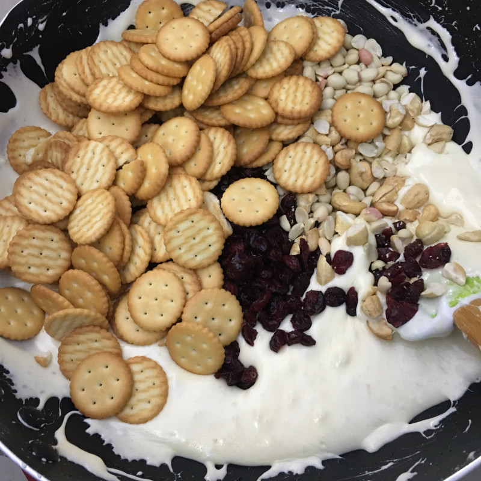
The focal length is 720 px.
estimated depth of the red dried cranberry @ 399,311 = 42.8 cm
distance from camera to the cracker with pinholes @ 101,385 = 43.7 cm
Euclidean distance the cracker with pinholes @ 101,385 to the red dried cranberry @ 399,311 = 18.5 cm
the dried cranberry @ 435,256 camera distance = 44.0 cm
